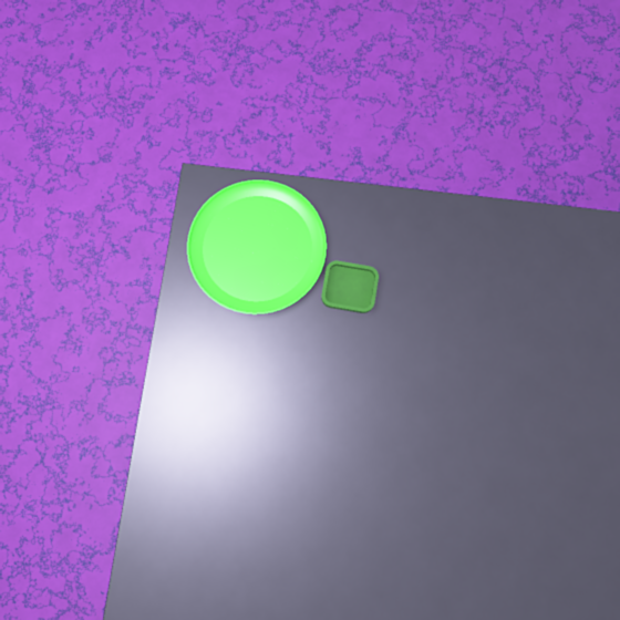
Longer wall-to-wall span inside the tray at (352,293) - 92 mm
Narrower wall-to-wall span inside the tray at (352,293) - 80 mm
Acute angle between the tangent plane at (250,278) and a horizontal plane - 0°
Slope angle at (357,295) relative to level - 0°
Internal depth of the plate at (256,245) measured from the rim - 15 mm
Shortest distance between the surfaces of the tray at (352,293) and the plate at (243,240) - 9 mm
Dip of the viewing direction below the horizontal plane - 80°
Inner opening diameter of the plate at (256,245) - 274 mm
